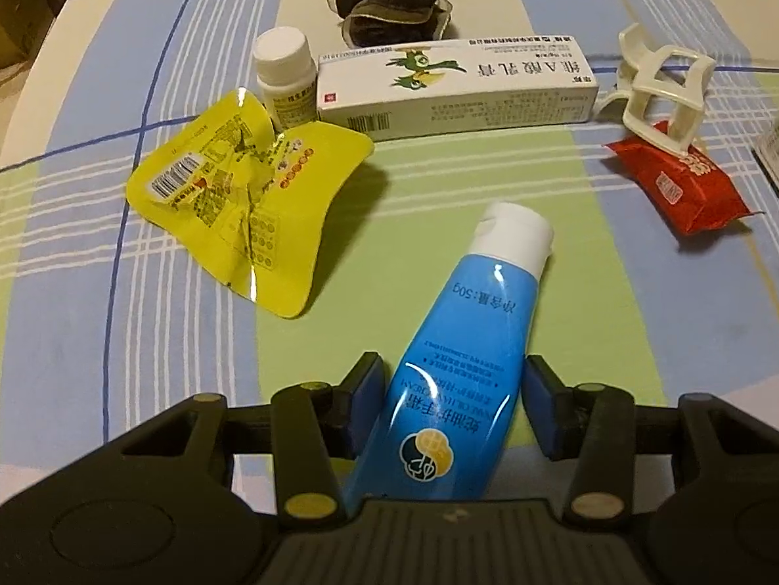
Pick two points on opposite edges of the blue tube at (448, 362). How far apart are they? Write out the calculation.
Actual size ≈ 3.7 cm
Edge pixels: (408, 345), (519, 393)
Size in pixels = sqrt((519 - 408)^2 + (393 - 345)^2) = 121 px
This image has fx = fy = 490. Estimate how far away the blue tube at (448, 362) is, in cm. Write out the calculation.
Depth = focal length * actual size / size in pixels = 490 * 3.7 / 121 = 15.0 cm
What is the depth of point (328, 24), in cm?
25.2
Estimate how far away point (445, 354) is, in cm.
14.6
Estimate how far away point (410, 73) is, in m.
0.21
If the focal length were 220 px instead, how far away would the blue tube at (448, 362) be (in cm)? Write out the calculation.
Depth = focal length * actual size / size in pixels = 220 * 3.7 / 121 = 6.7 cm
